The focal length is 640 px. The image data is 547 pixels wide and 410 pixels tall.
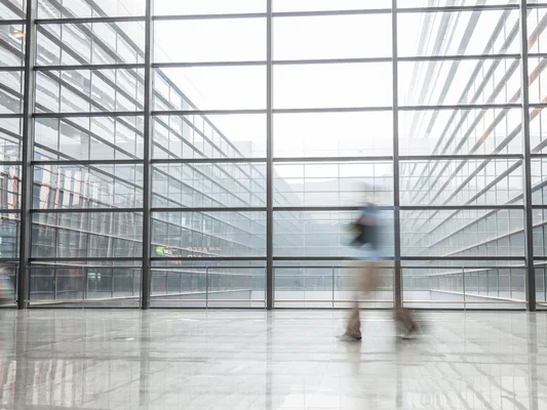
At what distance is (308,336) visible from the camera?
25.2ft

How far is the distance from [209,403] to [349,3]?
12.2m

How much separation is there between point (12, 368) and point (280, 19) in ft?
35.8

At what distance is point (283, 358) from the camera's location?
5679mm

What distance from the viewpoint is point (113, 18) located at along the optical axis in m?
14.7

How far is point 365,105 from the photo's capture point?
13952 millimetres

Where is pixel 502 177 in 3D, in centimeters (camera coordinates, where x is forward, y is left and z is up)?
(1350, -488, 58)

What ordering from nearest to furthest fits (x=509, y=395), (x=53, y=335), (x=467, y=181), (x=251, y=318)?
(x=509, y=395), (x=53, y=335), (x=251, y=318), (x=467, y=181)

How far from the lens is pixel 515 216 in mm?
13368

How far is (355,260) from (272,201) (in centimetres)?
627

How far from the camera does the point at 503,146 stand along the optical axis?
13606 millimetres

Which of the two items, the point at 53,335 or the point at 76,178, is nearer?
the point at 53,335

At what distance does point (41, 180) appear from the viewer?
14.5 m

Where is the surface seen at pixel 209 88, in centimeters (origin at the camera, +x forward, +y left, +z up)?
(1437, 143, 262)

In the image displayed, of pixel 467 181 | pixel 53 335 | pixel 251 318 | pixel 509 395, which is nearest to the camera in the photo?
pixel 509 395

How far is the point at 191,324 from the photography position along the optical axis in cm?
958

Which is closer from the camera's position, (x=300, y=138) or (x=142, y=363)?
(x=142, y=363)

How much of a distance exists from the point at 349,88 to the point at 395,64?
1123 mm

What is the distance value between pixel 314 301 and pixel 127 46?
7137 mm

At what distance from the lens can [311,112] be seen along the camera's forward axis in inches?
556

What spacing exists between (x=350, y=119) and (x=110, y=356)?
9425 mm

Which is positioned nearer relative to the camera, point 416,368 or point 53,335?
point 416,368

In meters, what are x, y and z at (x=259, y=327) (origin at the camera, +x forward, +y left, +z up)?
(9.03, 0.20, -1.74)
